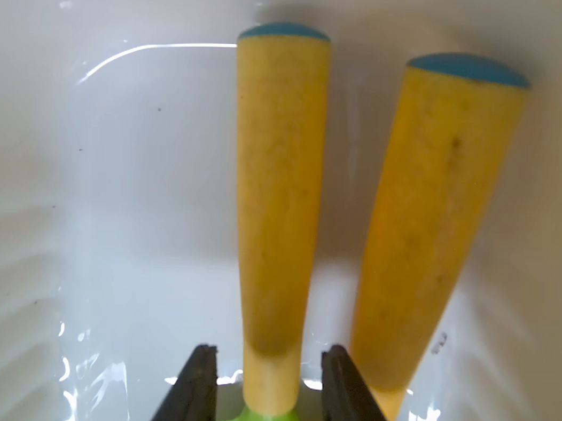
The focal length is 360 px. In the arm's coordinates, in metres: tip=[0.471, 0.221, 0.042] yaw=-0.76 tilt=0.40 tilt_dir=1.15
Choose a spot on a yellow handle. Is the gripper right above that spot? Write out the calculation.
Yellow handle: pixel (281, 52)
Going straight down, the gripper lands at: (261, 354)
Gap right in the picture ≈ 0.005 m
Gap up in the picture ≈ 0.074 m
Picture right, in the arm's axes = (cos(yaw), sin(yaw)) = (cos(-0.76), sin(-0.76)) = (0.725, -0.689)
Picture up, in the arm's axes = (-sin(yaw), cos(yaw)) = (0.689, 0.725)
Move = gap right * picture right + gap up * picture up = 0.005 * (0.725, -0.689) + 0.074 * (0.689, 0.725) = (0.055, 0.050) m
New position = tip + move = (0.471, 0.221) + (0.055, 0.050) = (0.526, 0.271) m
Length of the move = sqrt(0.055^2 + 0.050^2) = 0.074 m
Lined up (within 0.02 m)? 0.074 >= 0.02, so no
